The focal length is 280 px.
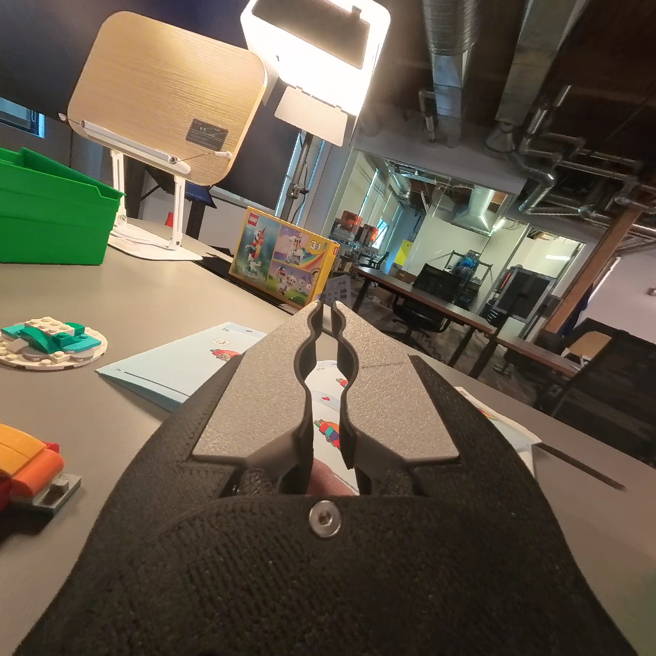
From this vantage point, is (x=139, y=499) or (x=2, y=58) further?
(x=2, y=58)

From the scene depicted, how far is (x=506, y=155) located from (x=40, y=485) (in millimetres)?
5401

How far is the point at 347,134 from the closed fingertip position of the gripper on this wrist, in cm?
68.8

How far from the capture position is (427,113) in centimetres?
378.4

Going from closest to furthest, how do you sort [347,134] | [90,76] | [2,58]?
1. [90,76]
2. [347,134]
3. [2,58]

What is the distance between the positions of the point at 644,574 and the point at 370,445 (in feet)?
1.121

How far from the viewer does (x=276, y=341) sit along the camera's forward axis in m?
0.103

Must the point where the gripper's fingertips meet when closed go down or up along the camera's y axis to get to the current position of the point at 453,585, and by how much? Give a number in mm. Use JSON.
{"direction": "down", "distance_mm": 53}

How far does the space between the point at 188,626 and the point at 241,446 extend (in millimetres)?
31

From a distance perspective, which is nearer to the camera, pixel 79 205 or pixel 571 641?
pixel 571 641

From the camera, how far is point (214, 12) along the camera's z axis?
132.4cm

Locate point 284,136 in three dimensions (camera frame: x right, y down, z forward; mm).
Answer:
(-331, -1463, 2106)

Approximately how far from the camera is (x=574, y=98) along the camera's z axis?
3.059 metres

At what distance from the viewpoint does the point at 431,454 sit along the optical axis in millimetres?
65

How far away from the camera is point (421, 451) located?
0.065 meters

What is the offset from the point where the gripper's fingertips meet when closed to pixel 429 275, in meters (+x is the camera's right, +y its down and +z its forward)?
(1.154, -0.584, 2.961)

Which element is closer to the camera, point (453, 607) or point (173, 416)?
point (453, 607)

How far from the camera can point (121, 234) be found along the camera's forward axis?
523mm

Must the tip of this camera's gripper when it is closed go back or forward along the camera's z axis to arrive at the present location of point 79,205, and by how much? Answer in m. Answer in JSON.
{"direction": "forward", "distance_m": 0.169}

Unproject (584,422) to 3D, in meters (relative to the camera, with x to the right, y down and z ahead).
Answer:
(1.472, 0.540, 1.580)

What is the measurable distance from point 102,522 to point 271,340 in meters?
0.064

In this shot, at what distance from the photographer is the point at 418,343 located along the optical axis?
3.102 metres

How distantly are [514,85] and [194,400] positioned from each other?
13.238 feet

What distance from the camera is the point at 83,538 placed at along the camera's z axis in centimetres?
11.9

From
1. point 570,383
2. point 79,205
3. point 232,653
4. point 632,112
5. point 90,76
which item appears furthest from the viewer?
point 632,112

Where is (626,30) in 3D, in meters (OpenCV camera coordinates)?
(2.639, -2.624, 2.431)

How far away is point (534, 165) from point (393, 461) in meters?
5.284
